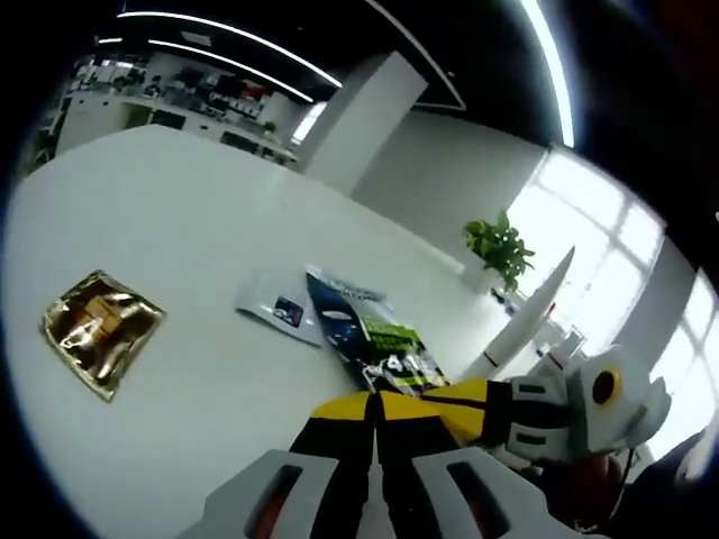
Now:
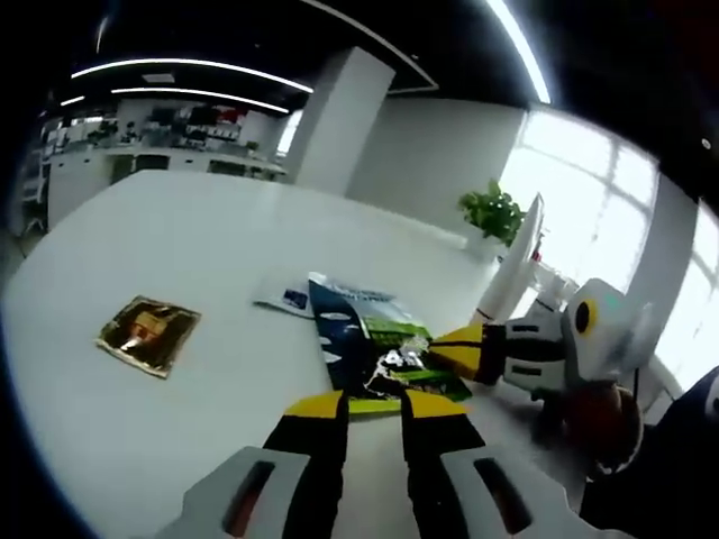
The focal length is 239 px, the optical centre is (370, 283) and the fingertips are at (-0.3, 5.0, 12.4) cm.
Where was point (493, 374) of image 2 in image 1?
[495, 439]
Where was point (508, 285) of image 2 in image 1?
[520, 338]
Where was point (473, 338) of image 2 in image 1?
[477, 397]
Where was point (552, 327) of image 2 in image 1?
[558, 388]
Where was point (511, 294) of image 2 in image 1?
[519, 346]
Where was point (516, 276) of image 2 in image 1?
[530, 330]
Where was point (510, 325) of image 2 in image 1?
[517, 383]
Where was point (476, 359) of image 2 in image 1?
[480, 423]
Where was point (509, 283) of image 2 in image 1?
[522, 336]
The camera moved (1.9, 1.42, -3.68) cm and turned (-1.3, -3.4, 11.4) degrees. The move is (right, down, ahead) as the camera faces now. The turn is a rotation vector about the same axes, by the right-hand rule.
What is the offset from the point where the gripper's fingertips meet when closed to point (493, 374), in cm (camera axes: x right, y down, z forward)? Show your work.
Match in image 1: (495, 439)
Lens distortion: too large to triangulate
Depth ≈ 17.6 cm
Right of the camera ≈ 10.6 cm
Down from the camera ≈ 7.8 cm
Offset = (right, down, depth) - fingertips = (10.6, 7.8, 17.6) - (-0.3, 5.0, 12.4) = (10.9, 2.8, 5.2) cm
Between the fingers? no
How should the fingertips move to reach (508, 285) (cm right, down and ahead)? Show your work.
Match in image 1: (520, 338)
Lens distortion: too large to triangulate
Depth ≈ 23.7 cm
Right of the camera ≈ 15.4 cm
Down from the camera ≈ 0.2 cm
Offset = (right, down, depth) - fingertips = (15.4, 0.2, 23.7) - (-0.3, 5.0, 12.4) = (15.7, -4.8, 11.3) cm
Between the fingers? no
